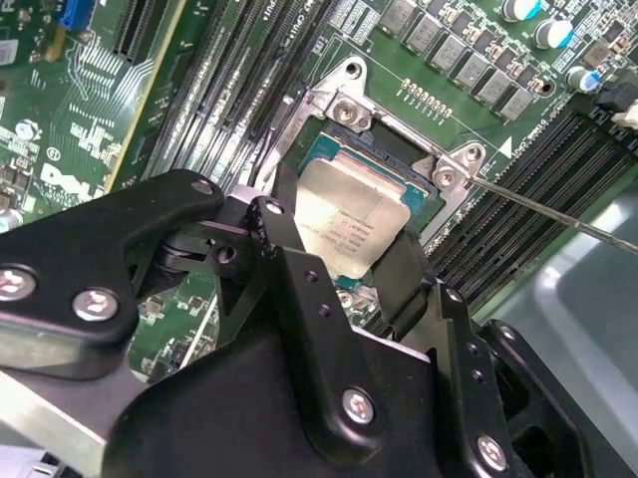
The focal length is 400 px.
Guess how far the cpu at (x=349, y=213) is from the lens. A rough figure will do. Answer: 6 in or so.
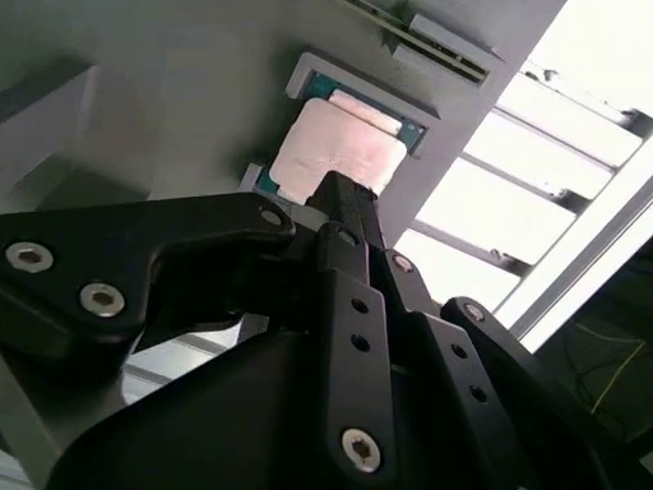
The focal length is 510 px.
Guess how far pixel (x=394, y=382) is from the lens. A rough figure will do. Answer: 4 in or so.
